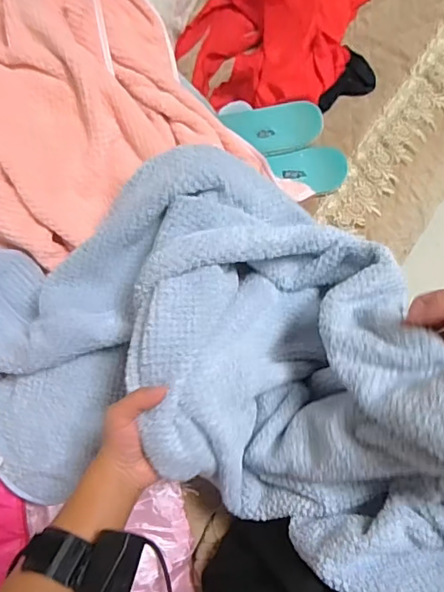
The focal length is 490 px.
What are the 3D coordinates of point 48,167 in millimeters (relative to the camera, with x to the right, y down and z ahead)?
(-169, -118, 555)

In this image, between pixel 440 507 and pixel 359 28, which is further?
pixel 359 28

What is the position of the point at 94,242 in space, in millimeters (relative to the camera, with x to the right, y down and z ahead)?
(-118, -44, 507)

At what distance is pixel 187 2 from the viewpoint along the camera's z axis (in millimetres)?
731

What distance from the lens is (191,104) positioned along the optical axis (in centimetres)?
60.5

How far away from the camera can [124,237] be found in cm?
50.0

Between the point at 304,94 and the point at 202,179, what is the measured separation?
0.745 ft

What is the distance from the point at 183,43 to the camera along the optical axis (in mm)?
729

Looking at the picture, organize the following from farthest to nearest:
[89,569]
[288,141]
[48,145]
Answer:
[288,141]
[48,145]
[89,569]

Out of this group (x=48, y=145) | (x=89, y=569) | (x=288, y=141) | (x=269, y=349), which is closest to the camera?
(x=89, y=569)

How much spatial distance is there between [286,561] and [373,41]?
61.7 centimetres

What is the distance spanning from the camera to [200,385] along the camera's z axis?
407 mm

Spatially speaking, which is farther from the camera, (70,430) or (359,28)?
(359,28)

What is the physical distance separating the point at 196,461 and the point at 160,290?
0.15 metres

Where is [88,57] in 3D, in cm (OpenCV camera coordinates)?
(-13.2, -23.4, 59.4)

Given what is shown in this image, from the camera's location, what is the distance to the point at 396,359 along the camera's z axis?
0.39 metres

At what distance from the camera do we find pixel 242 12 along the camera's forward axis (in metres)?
0.72

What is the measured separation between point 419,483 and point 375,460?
4.9 cm

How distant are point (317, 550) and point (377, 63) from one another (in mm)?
575

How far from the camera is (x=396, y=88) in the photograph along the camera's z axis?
64.2 cm

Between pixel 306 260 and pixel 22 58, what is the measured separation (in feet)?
1.14

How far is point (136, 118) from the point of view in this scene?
594mm
